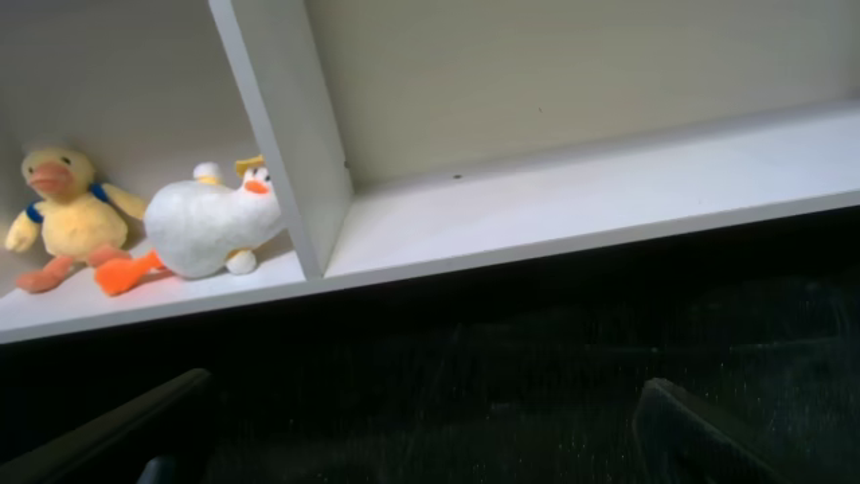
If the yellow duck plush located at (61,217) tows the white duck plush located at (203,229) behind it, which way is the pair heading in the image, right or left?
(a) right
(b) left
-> b
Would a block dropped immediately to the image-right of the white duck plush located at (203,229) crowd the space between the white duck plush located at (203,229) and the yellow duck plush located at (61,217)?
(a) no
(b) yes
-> a
